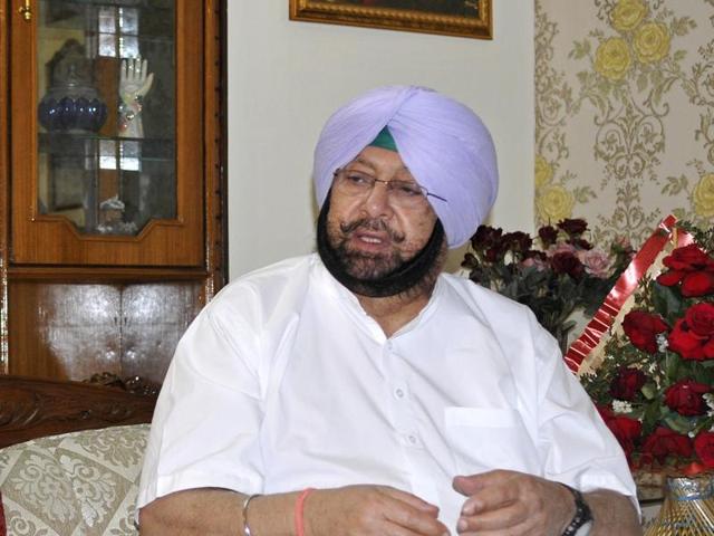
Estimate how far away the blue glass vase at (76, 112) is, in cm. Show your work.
Endpoints: (37, 109), (106, 110)
Physical size ~ 17.9 cm
Size in pixels = sqrt((106 - 37)**2 + (110 - 109)**2) = 69 px
Focal length ~ 1190 px
Distance = focal length * physical size / size in pixels = 1190 * 17.9 / 69 = 308.7 cm
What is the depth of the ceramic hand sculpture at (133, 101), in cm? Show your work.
Endpoints: (138, 57), (132, 137)
Physical size ~ 21.5 cm
Size in pixels = sqrt((138 - 132)**2 + (137 - 57)**2) = 80 px
Distance = focal length * physical size / size in pixels = 1190 * 21.5 / 80 = 319.8 cm
